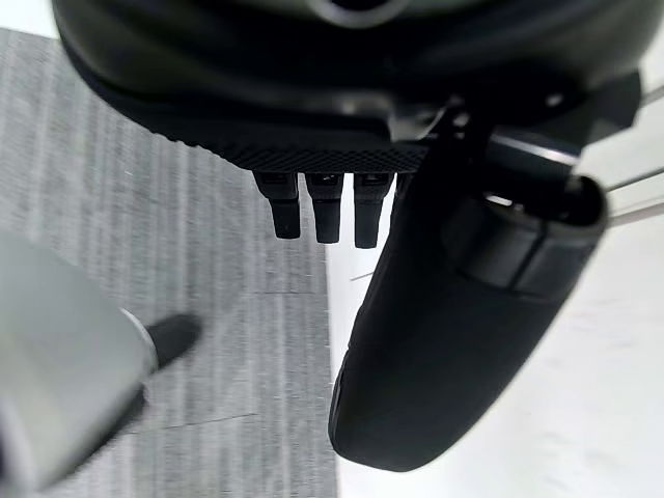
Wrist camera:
distance camera the spot at pixel (541, 442)
[cm] Reply in plain English.
24.3 centimetres, roughly.
For this image, determine the depth of the spot at pixel (254, 272). [cm] Reply in plain English.
58.5 centimetres from the camera.
How much is the distance from the spot at pixel (16, 346) to the spot at pixel (541, 442), in cm? Reply in plain English.
I get 34.1 centimetres.
Which is more close to camera, the spot at pixel (398, 451) or the spot at pixel (296, 466)? Reply in plain English.
That would be the spot at pixel (398, 451).
the depth at the spot at pixel (648, 250), in cm? Reply in plain English.
Depth: 18.7 centimetres.
Distance of the spot at pixel (648, 250) relative to the spot at pixel (296, 466), in cm? Reply in plain English.
Around 57.3 centimetres, point to point.
Distance of the spot at pixel (229, 404) from camera < 20 centimetres? True or false?
False
